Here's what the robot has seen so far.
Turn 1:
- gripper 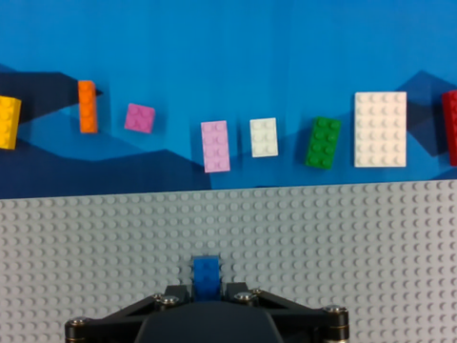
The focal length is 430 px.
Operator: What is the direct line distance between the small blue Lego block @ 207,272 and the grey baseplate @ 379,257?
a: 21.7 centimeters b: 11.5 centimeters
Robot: b
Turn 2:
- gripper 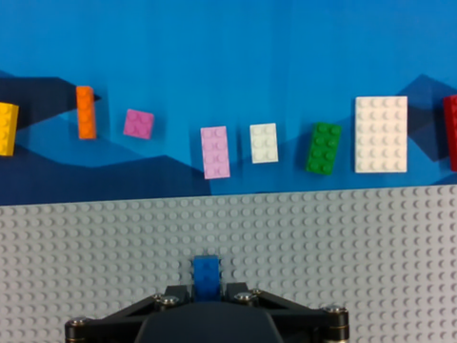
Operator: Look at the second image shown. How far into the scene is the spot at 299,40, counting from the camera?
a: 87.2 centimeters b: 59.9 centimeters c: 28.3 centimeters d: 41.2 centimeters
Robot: c
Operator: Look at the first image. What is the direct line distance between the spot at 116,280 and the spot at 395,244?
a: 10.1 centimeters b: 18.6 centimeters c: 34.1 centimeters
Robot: b
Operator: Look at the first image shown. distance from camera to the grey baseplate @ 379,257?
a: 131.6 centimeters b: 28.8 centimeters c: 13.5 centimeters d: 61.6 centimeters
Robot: b
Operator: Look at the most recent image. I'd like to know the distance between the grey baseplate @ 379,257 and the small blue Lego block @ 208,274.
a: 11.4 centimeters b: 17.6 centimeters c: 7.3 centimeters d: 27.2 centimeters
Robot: a
